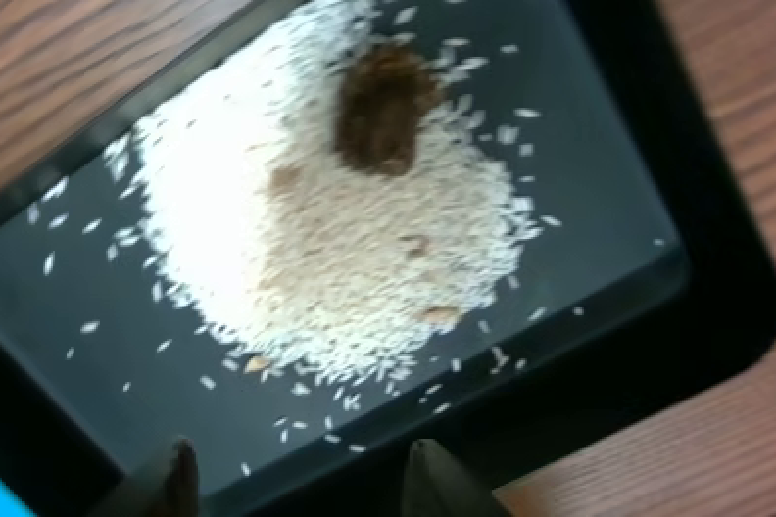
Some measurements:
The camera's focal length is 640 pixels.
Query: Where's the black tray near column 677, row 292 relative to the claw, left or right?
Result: Right.
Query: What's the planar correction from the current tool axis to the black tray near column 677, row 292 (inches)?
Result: 5.6 in right and 1.8 in down.
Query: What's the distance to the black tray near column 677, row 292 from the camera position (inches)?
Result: 9.5 in.
